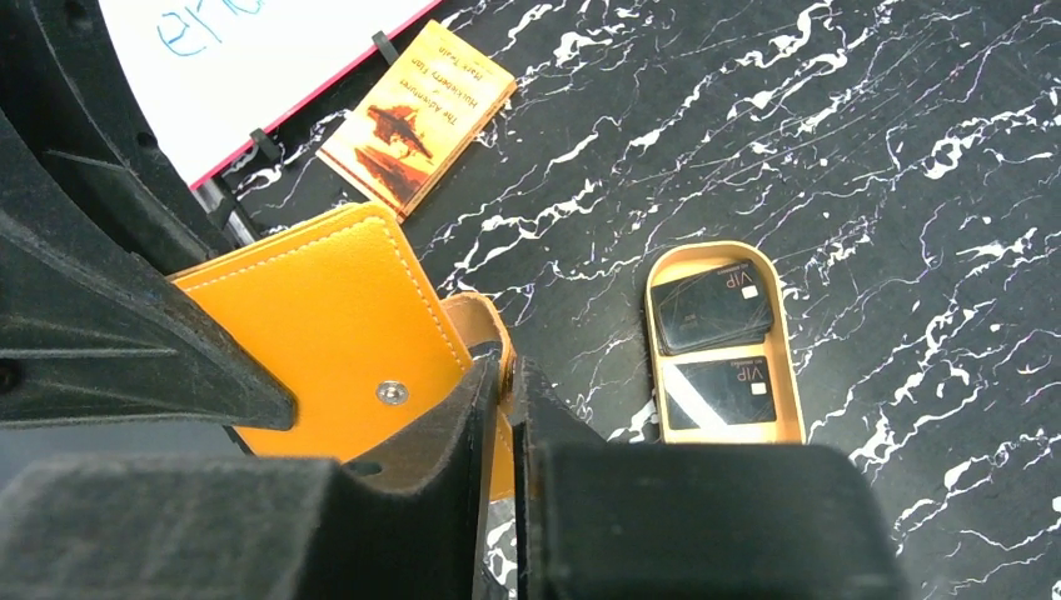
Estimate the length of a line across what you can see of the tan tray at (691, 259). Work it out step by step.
True size ≈ 10.5 cm
Edge pixels: (652, 356), (787, 337)
Size in the image = sqrt((787 - 652)^2 + (356 - 337)^2) = 136 px
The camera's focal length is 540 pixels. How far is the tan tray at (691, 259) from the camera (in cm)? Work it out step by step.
Depth = focal length * true size / size in the image = 540 * 10.5 / 136 = 41.7 cm
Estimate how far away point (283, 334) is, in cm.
14.5
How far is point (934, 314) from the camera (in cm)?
43.9
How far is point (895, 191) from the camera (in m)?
0.46
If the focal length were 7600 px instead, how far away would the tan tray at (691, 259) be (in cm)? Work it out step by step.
Depth = focal length * true size / size in the image = 7600 * 10.5 / 136 = 586.8 cm
